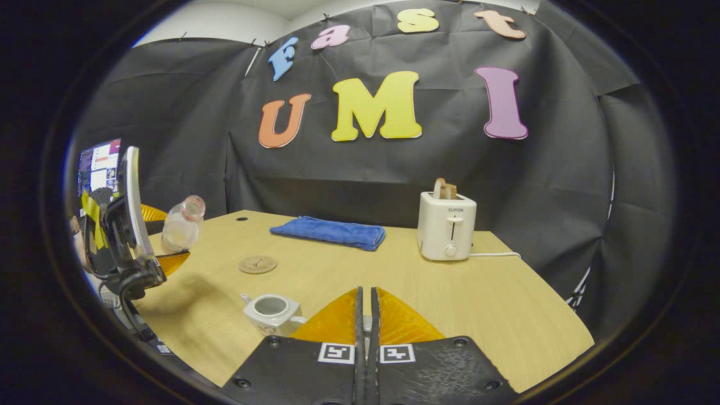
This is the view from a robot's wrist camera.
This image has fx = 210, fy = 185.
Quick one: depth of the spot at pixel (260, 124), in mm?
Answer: Roughly 874 millimeters
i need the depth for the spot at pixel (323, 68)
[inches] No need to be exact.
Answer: Roughly 28 inches
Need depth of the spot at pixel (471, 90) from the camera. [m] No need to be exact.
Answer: Roughly 0.47 meters
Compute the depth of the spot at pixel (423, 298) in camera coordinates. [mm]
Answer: Roughly 294 millimeters
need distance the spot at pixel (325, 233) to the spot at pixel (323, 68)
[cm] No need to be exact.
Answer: Roughly 81 centimeters
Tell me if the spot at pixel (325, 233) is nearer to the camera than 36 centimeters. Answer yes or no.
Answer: No
